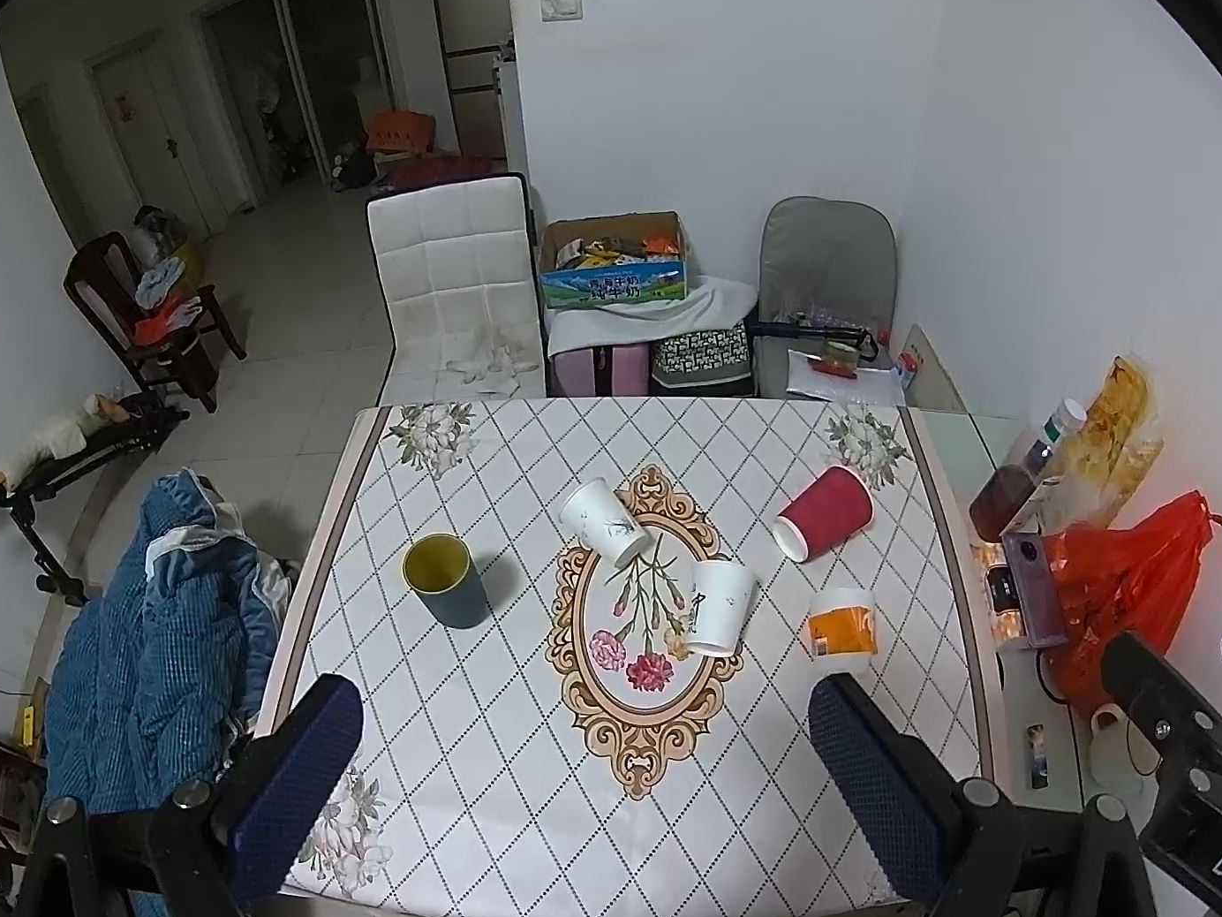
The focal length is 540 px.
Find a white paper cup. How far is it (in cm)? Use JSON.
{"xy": [604, 521], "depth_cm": 59.2}
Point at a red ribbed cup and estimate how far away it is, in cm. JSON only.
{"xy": [825, 512], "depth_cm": 57.2}
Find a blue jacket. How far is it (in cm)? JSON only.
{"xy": [156, 625], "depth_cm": 79.9}
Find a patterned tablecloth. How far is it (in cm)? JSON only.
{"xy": [492, 757], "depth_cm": 50.7}
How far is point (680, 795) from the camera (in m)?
0.475
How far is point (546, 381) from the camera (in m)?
1.246
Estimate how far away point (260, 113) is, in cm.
299.2
